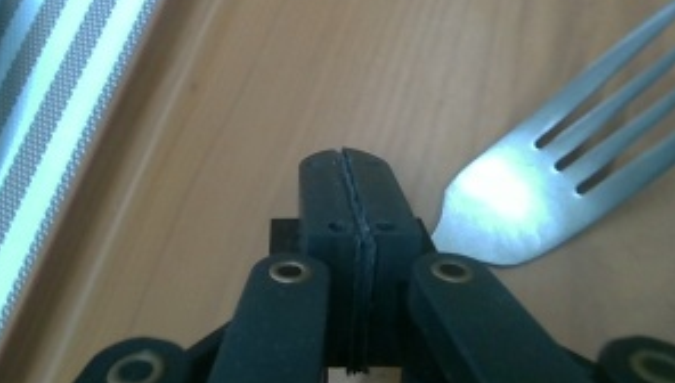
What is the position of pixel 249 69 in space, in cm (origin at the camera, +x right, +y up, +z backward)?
(-2.4, 3.3, -13.1)

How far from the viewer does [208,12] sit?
0.457 ft

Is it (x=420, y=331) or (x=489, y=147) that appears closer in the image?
(x=420, y=331)

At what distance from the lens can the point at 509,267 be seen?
0.338ft

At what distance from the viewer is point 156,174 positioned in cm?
12.9

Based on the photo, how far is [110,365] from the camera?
0.06 m

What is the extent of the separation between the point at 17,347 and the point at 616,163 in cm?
14.3

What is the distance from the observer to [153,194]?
0.13m

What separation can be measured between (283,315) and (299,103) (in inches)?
2.87

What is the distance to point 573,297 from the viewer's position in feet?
0.32

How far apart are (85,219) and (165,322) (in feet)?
0.12

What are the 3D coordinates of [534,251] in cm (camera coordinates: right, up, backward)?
(3.8, -1.2, -10.2)

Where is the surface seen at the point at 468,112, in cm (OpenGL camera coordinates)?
(2.9, 1.8, -11.3)

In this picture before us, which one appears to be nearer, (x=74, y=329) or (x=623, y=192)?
(x=623, y=192)

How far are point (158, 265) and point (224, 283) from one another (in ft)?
0.06

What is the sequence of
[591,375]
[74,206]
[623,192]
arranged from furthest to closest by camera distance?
1. [74,206]
2. [623,192]
3. [591,375]

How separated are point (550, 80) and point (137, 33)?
0.388 ft

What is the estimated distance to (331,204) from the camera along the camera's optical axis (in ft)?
0.28

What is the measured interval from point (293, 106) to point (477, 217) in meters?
0.05

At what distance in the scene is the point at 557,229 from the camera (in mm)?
102

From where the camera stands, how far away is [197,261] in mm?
120

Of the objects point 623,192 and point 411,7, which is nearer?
point 623,192

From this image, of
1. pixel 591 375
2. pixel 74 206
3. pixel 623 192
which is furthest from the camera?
pixel 74 206
